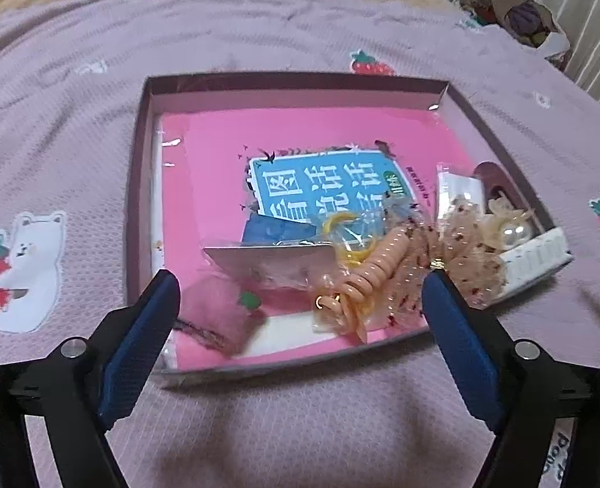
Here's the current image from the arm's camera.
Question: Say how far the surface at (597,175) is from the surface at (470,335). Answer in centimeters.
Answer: 45.5 cm.

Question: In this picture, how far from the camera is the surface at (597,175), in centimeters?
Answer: 35.5 cm.

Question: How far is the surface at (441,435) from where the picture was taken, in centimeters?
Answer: 18.2 cm.

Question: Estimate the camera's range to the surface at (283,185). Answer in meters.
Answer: 0.263 m.

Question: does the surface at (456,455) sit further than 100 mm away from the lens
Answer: Yes.

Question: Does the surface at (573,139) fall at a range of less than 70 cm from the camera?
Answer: Yes.

